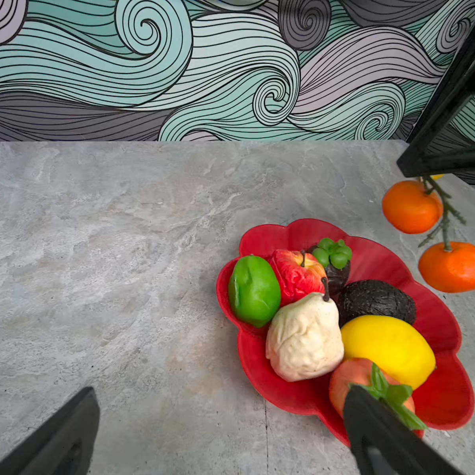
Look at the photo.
Is the avocado less or more of a hazard to an arm working on the right side of the view than to one on the left?
Answer: More.
Someone sharing the camera's viewpoint is told to glance toward the orange sprig. With 12 o'clock straight ahead, should they glance nearer 3 o'clock or 9 o'clock?
Answer: 3 o'clock.
Is there more horizontal room between the avocado and the right edge of the photo than between it and the left edge?
Answer: No.
If you crop this photo from the top edge downward, is the orange sprig the last of the two to be cut away, compared with the avocado?
Answer: No.
If paint floods the photo upward from the bottom, does the avocado stay clear of it longer than the orange sprig?
Answer: No.
